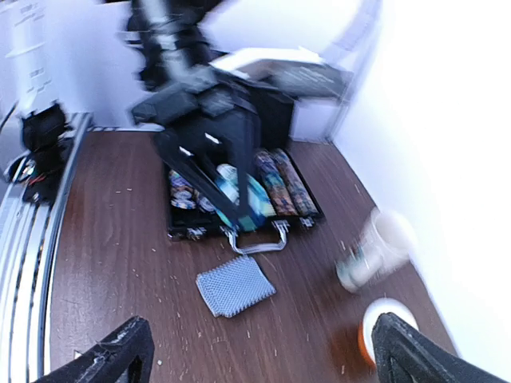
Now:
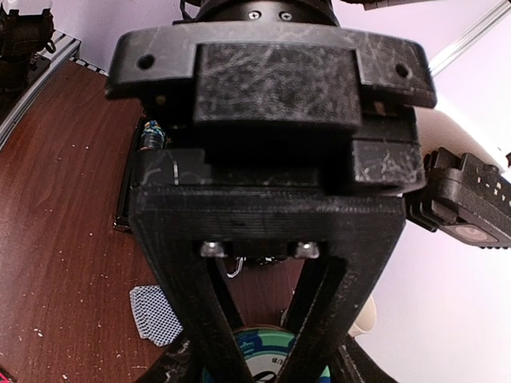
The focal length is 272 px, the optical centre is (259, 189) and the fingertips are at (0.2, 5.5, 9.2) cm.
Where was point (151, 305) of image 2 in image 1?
[215, 287]
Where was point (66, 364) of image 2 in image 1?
[159, 352]
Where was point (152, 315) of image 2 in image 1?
[218, 295]
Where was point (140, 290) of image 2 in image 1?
[204, 278]
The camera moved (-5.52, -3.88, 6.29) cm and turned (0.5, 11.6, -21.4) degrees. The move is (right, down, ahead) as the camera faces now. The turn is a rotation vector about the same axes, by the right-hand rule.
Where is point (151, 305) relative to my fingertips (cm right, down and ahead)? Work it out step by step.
Same point in image 1: (215, 287)
Lens distortion: too large to triangulate
Depth by eye ≈ 27.5 cm
Right of the camera ≈ -12.3 cm
Down from the camera ≈ 13.3 cm
Offset = (right, down, depth) - fingertips = (-12.3, 13.3, 27.5) - (0.2, 5.5, 9.2) = (-12.5, 7.8, 18.3) cm
Between the fingers? no
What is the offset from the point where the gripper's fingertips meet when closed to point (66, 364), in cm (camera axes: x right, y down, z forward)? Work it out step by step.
Same point in image 1: (159, 352)
Lens distortion: too large to triangulate
Depth by eye ≈ 19.1 cm
Right of the camera ≈ -20.0 cm
Down from the camera ≈ 18.2 cm
Offset = (right, down, depth) - fingertips = (-20.0, 18.2, 19.1) - (0.2, 5.5, 9.2) = (-20.2, 12.7, 9.9) cm
Between the fingers? no
